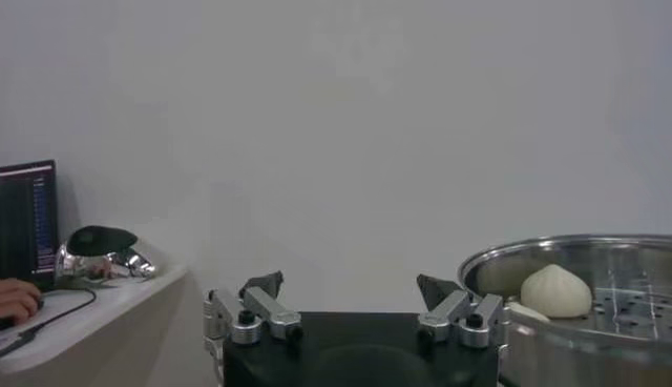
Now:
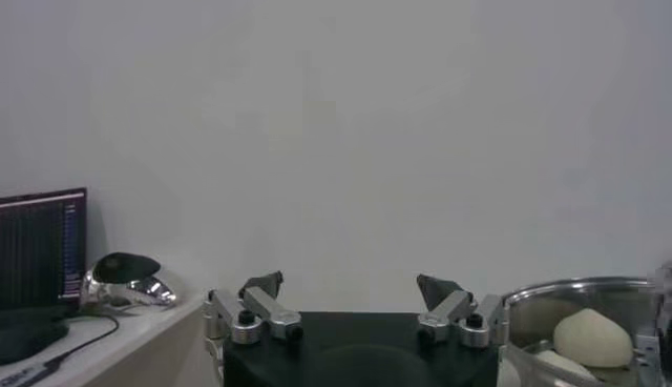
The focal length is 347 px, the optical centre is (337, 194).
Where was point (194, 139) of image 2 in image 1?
[166, 108]
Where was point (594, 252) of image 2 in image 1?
[563, 215]
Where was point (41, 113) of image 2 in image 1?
out of view
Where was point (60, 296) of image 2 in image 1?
[34, 271]
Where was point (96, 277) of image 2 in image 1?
[70, 250]
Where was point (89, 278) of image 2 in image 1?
[63, 252]
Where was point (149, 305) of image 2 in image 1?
[127, 277]
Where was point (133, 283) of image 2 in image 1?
[110, 255]
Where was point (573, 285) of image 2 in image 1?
[540, 244]
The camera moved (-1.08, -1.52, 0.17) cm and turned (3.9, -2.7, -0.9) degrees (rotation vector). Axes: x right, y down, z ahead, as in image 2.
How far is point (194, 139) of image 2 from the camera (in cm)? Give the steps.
Match in image 1: (166, 108)
Lens distortion: small
With the camera's turn undone = (166, 108) rotated by (-3.9, 2.7, 0.9) degrees = (189, 132)
Parallax in y = 132 − 139 = -7 px, too small to triangulate
Estimated depth ≈ 70.3 cm
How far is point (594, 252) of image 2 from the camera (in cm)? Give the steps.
Match in image 1: (563, 215)
Lens distortion: small
With the camera's turn undone = (563, 215) rotated by (-3.9, 2.7, 0.9) degrees = (588, 244)
Parallax in y = 244 − 252 = -8 px, too small to triangulate
Estimated depth ≈ 61.5 cm
